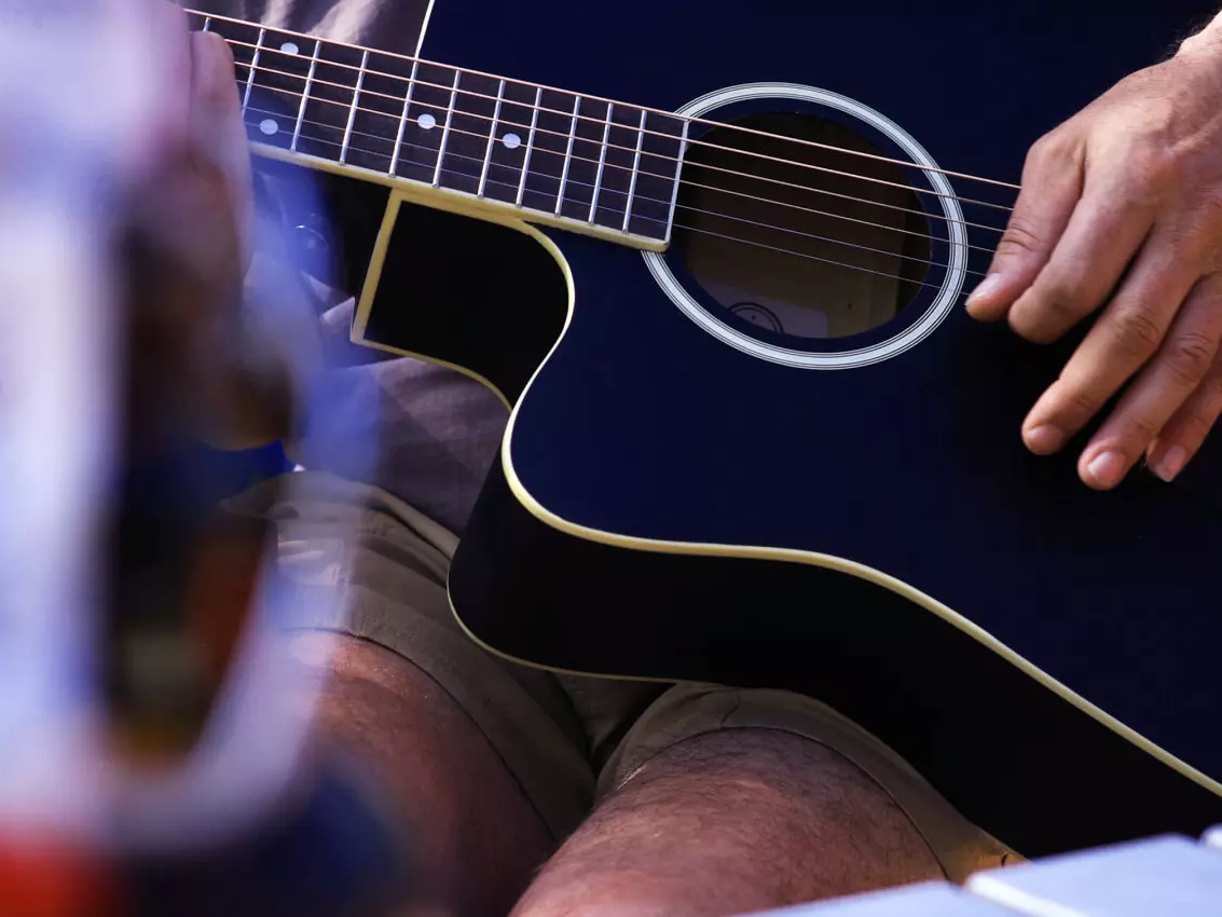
**How far should the jaws open to grab the guitar sound hole near [799, 229]?**
10.3 centimetres

**Guess how far the khaki shorts near [540, 702] is from the lens.**
74.8 centimetres

**What is the depth value of the guitar sound hole near [799, 229]?**
73.1 centimetres

